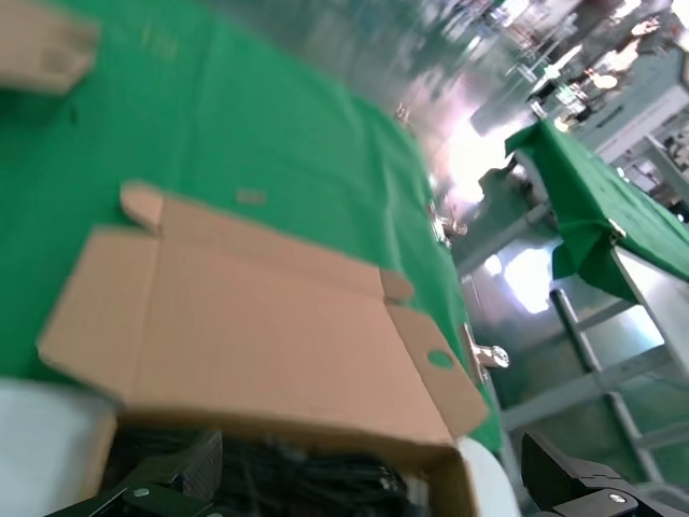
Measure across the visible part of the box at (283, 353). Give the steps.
Real size: about 31.9 cm
Edge pixels: (70, 279), (479, 422)
Size in pixels = sqrt((479 - 70)^2 + (422 - 279)^2) = 433 px
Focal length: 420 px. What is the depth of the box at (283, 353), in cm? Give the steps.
Distance = focal length * real size / size in pixels = 420 * 31.9 / 433 = 30.9 cm
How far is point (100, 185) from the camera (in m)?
0.352
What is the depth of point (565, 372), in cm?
198.0
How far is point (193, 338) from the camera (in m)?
0.277
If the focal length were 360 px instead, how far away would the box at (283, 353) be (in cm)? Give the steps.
Distance = focal length * real size / size in pixels = 360 * 31.9 / 433 = 26.5 cm
